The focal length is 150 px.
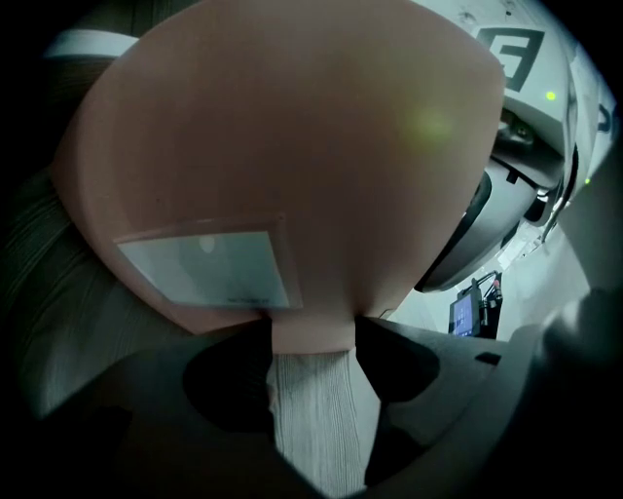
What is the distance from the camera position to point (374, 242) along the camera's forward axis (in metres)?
0.05

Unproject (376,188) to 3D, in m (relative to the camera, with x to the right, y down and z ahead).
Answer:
(0.018, -0.017, 0.038)

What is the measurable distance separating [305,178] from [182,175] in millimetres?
35

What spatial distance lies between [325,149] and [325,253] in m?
0.03

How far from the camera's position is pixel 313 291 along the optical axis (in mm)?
70

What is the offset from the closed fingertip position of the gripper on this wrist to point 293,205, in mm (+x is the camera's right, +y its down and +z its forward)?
(-13, -66, -69)

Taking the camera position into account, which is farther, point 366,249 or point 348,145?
point 366,249

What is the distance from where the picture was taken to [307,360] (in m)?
0.21

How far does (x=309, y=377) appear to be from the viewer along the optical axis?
0.19m

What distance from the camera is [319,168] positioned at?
0.111 feet

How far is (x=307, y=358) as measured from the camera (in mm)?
213

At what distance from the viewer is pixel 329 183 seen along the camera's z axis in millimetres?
37

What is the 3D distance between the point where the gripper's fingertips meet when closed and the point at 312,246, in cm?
8.0

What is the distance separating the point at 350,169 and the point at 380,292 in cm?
6.6

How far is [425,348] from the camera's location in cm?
3.9

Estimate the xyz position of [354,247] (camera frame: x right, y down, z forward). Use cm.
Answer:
(1.5, 0.0, 5.2)

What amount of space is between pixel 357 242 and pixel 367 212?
0.01 meters

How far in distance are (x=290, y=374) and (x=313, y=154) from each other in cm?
28.2

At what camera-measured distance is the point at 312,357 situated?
0.21 meters

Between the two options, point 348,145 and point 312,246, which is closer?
point 348,145

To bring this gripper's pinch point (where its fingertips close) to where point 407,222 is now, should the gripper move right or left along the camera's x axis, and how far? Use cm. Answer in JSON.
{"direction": "right", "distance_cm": 2.5}

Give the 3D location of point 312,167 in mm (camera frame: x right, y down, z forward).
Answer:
(0, -20, 34)
